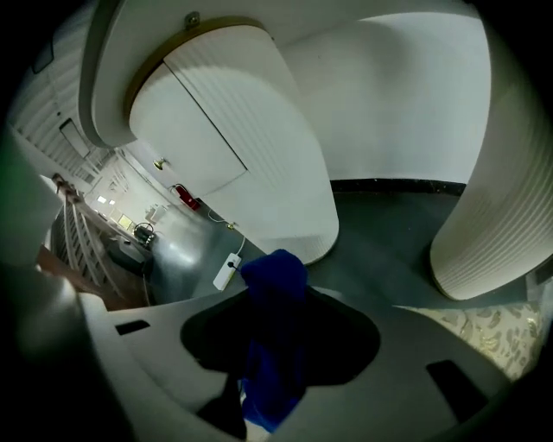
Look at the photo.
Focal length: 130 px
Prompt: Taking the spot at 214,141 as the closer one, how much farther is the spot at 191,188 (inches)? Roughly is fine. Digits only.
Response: 4

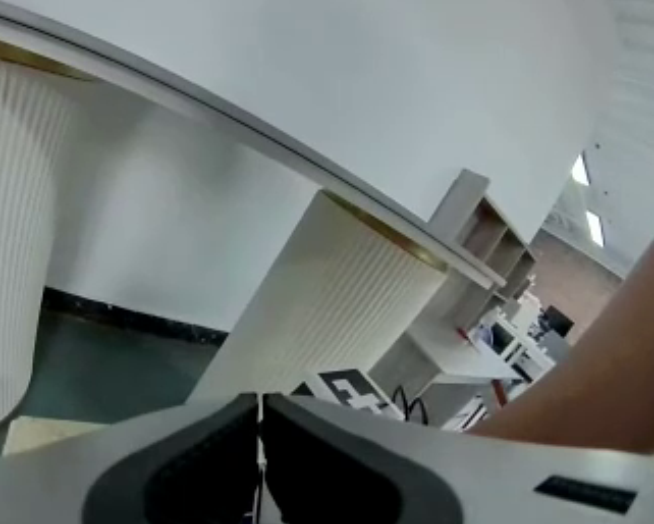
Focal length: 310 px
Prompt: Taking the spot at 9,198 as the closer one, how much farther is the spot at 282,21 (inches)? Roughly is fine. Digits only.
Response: 16

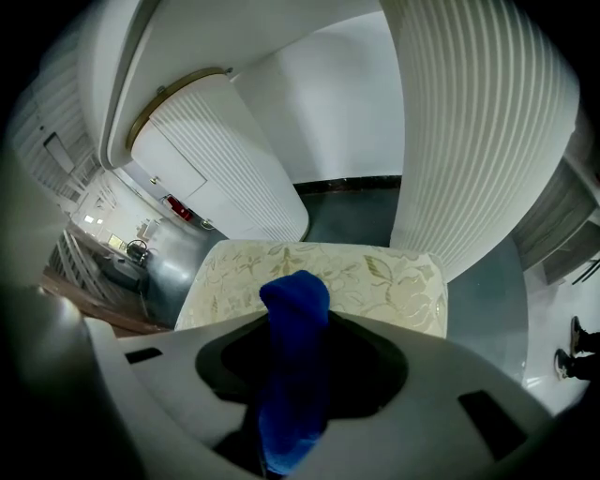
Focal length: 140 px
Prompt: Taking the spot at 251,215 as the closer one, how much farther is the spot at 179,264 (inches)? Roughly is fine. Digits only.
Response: 27

